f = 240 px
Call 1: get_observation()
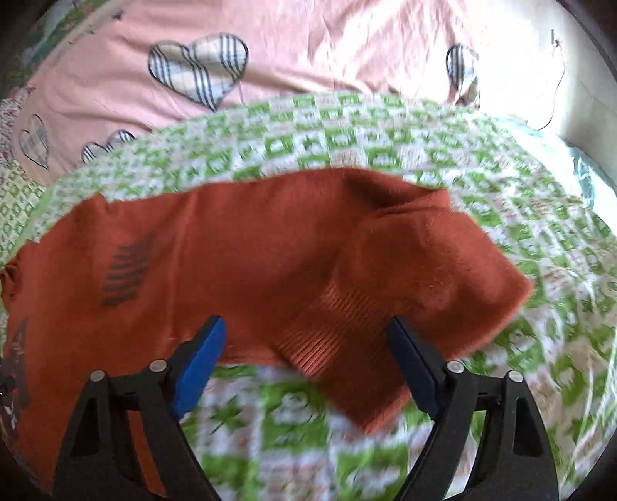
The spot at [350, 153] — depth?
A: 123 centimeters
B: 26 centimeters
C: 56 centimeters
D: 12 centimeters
B
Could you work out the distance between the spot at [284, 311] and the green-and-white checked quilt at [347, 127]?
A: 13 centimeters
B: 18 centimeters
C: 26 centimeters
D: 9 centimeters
C
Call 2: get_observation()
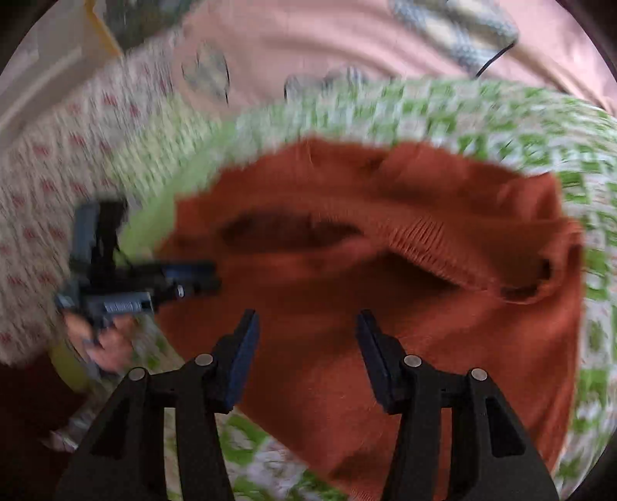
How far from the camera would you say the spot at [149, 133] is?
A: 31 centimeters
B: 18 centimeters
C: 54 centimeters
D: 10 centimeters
C
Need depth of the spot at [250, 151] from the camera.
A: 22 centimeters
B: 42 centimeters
B
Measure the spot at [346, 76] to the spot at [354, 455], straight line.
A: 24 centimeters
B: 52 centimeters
B
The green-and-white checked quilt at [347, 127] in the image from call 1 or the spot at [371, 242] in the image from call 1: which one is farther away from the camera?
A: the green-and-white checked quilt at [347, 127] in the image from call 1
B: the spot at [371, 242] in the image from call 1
A
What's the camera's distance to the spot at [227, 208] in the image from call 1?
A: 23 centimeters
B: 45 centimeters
A
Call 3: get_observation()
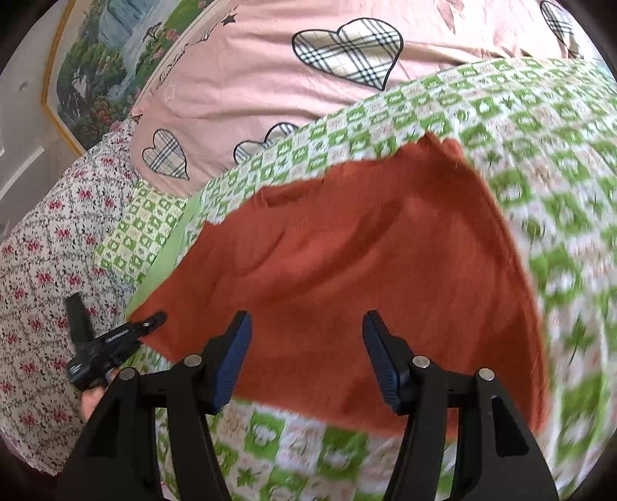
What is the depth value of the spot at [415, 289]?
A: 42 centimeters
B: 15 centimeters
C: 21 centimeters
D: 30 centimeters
B
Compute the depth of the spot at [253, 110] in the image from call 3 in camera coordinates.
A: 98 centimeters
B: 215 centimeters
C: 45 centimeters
C
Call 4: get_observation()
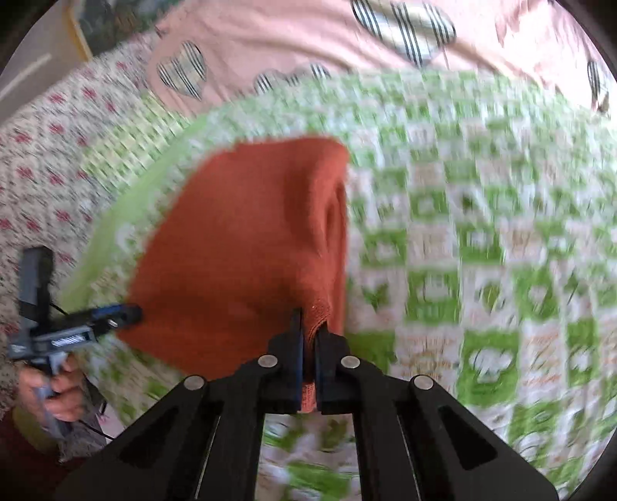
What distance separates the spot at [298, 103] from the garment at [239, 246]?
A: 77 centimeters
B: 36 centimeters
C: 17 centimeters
B
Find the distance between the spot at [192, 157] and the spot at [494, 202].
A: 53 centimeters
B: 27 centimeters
A
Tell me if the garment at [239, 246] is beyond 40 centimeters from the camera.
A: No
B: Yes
A
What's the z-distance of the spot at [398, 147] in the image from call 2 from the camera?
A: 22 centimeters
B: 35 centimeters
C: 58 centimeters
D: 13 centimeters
A
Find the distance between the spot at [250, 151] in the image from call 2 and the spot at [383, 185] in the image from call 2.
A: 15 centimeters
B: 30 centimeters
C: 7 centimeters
B
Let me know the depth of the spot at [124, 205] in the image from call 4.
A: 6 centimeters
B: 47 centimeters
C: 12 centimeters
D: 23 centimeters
B
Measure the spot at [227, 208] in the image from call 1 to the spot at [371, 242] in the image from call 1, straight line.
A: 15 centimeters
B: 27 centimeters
A
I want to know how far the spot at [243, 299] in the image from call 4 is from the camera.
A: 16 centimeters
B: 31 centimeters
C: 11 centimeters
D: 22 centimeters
A
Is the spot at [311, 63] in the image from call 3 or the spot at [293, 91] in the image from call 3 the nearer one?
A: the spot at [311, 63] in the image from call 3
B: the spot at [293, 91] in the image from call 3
A
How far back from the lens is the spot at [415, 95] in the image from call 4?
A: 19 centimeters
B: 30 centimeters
B
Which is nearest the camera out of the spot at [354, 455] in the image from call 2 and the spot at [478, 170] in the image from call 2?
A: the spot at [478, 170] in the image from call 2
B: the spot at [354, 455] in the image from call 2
B
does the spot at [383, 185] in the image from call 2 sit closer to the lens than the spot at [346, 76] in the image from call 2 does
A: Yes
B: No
A
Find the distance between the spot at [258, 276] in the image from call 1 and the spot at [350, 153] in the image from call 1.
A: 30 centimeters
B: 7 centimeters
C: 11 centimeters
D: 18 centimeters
D
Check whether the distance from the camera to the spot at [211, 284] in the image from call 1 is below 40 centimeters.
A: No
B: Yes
B
